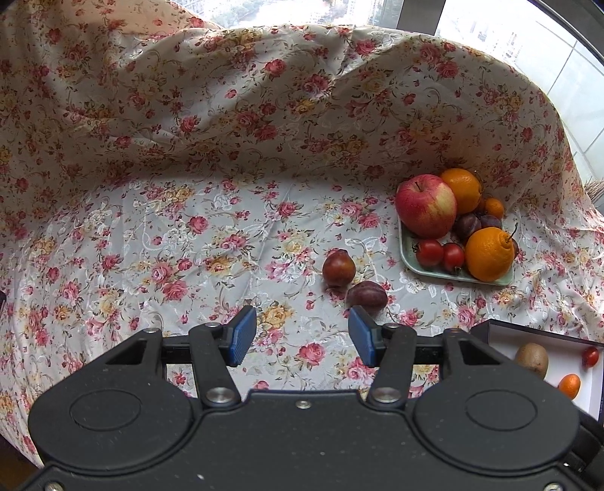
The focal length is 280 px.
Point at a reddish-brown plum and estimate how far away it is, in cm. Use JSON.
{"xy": [339, 268], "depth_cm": 28.8}
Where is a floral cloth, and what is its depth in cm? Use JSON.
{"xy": [189, 234], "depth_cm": 32.3}
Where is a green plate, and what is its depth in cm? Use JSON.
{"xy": [407, 257], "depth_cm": 32.7}
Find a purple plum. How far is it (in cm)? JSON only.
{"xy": [367, 297], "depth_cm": 27.5}
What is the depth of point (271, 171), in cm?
37.6
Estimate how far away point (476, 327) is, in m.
0.28
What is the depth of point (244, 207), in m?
0.35
